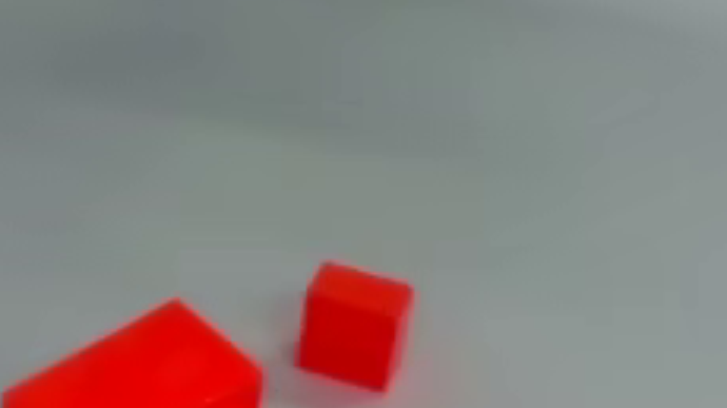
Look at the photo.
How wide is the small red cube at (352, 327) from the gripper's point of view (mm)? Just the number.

16

